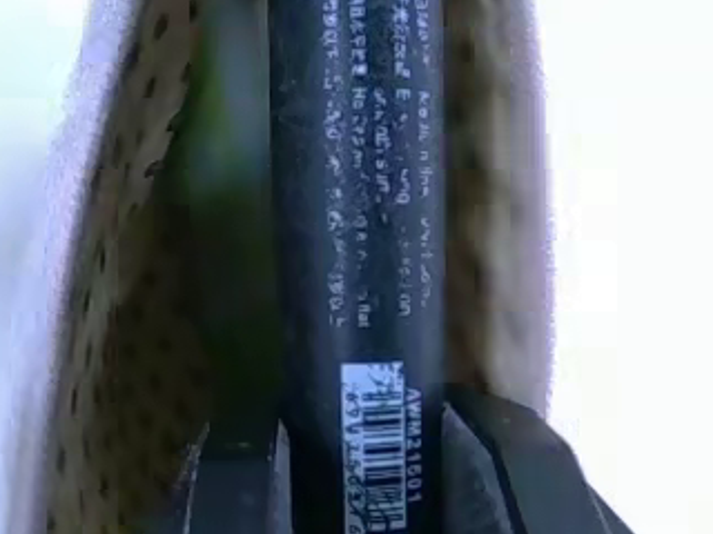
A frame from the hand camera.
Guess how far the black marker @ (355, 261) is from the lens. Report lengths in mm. 84 millimeters
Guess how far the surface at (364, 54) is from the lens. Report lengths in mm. 83 millimeters
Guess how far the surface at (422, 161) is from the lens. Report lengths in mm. 86 millimeters
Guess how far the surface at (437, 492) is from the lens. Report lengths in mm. 88 millimeters
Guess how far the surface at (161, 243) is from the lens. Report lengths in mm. 113 millimeters
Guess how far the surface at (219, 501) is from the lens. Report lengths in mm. 70 millimeters
